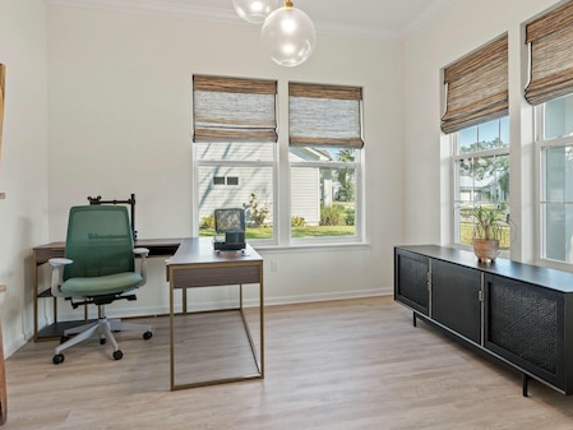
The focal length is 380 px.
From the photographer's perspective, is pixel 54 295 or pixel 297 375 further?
pixel 54 295

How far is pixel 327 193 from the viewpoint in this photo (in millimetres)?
4412

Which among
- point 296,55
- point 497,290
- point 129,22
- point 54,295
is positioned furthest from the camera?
point 129,22

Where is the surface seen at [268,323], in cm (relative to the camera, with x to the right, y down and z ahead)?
(-16, 102, 361)

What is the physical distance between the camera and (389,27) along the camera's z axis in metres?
4.23

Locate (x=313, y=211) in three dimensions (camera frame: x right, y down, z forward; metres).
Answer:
(0.33, -0.05, 4.38)

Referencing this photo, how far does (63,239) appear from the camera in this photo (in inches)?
149

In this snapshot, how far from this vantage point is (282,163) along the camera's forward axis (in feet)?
13.8

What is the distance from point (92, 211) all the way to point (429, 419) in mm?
2924

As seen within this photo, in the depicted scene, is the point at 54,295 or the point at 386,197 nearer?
the point at 54,295

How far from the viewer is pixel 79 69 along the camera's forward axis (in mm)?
3739

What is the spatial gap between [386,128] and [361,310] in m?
2.14

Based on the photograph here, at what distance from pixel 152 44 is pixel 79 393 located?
317 centimetres

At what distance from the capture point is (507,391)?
2250 mm

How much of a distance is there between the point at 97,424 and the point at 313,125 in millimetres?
3312

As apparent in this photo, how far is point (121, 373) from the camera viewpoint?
2676 millimetres

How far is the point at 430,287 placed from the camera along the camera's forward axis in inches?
122

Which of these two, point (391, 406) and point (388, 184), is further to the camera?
point (388, 184)

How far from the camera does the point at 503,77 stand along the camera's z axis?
9.75 feet

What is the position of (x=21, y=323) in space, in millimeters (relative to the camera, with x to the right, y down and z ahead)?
(-2174, 887, 3290)

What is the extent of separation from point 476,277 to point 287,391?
1.49 metres

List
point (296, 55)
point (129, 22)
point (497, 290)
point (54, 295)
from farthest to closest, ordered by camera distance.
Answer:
point (129, 22), point (54, 295), point (497, 290), point (296, 55)

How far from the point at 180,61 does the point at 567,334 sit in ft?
12.9
